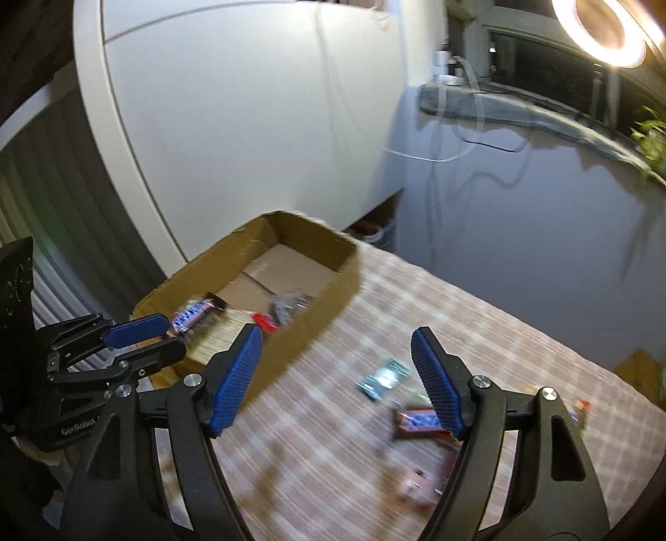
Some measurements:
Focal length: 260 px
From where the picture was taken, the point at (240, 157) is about 353 millimeters away.
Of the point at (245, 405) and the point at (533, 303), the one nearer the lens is the point at (245, 405).
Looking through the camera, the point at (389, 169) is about 652 millimeters away.
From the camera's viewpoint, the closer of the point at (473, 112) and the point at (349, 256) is the point at (349, 256).
